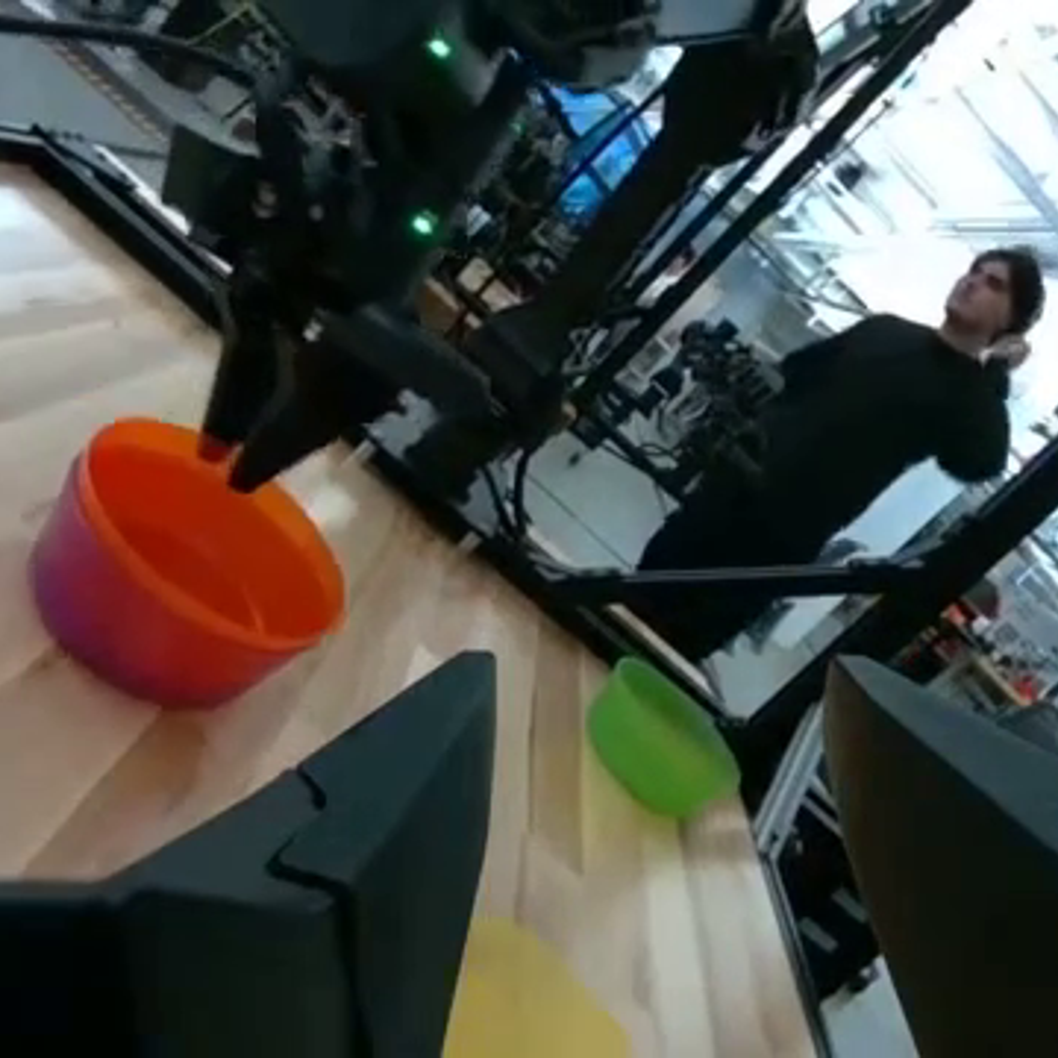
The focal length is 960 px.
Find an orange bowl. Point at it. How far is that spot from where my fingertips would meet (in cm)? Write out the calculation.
Where the fingertips would meet: pixel (679, 703), depth ≈ 11.0 cm
Orange bowl: pixel (183, 642), depth ≈ 33.8 cm
Forward = object depth - fingertip depth = 33.8 - 11.0 = 22.8 cm
Right of the fingertips ≈ -15.5 cm
Down from the fingertips ≈ 1.8 cm
Distance = √(forward² + right² + down²) = √(22.8² + (-15.5)² + 1.8²) = 27.6 cm
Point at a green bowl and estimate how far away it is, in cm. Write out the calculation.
Location: (653, 733)
Opposite edges: (604, 689), (712, 797)
Apparent size = √((712 - 604)² + (797 - 689)²) = 153 px
Real size ≈ 10.6 cm
Depth = focal length × real size / apparent size = 960 × 10.6 / 153 = 66.5 cm
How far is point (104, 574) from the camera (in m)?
0.330
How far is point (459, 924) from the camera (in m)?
0.088
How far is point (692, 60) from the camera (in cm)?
39.7
